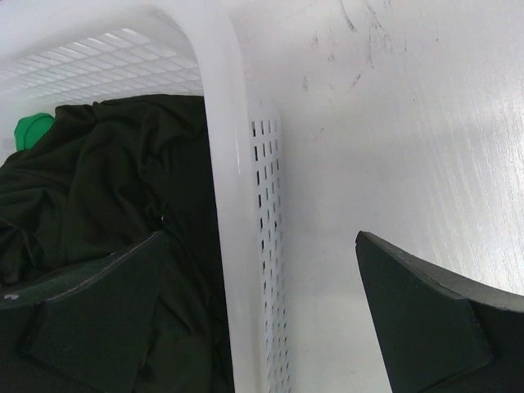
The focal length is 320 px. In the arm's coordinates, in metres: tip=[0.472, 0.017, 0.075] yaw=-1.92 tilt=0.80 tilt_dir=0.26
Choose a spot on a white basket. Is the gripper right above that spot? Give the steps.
White basket: pixel (237, 205)
Where the gripper would land: (267, 234)
Gap right in the picture: about 0.019 m (as if seen from straight overhead; perspective puts the point's pixel left of the landing spot)
Gap up in the picture: about 0.028 m
Picture right, in the arm's axes = (cos(yaw), sin(yaw)) = (cos(-1.92), sin(-1.92)) = (-0.342, -0.940)
Picture up, in the arm's axes = (-sin(yaw), cos(yaw)) = (0.940, -0.342)
Move = gap right * picture right + gap up * picture up = 0.019 * (-0.342, -0.940) + 0.028 * (0.940, -0.342) = (0.020, -0.027) m
New position = tip + move = (0.472, 0.017) + (0.020, -0.027) = (0.492, -0.010) m
Distance to move = sqrt(0.020^2 + (-0.027)^2) = 0.034 m
Lined up (within 0.02 m)? 0.034 >= 0.02, so no
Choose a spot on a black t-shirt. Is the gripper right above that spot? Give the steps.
Black t-shirt: pixel (98, 180)
Where the gripper would land: (267, 234)
Gap right in the picture: about -0.126 m
Gap up in the picture: about 0.015 m
Picture right, in the arm's axes = (cos(yaw), sin(yaw)) = (cos(-1.92), sin(-1.92)) = (-0.342, -0.940)
Picture up, in the arm's axes = (-sin(yaw), cos(yaw)) = (0.940, -0.342)
Move = gap right * picture right + gap up * picture up = -0.126 * (-0.342, -0.940) + 0.015 * (0.940, -0.342) = (0.057, 0.113) m
New position = tip + move = (0.472, 0.017) + (0.057, 0.113) = (0.529, 0.130) m
Distance to move = sqrt(0.057^2 + 0.113^2) = 0.127 m
Lined up (within 0.02 m)? 0.127 >= 0.02, so no
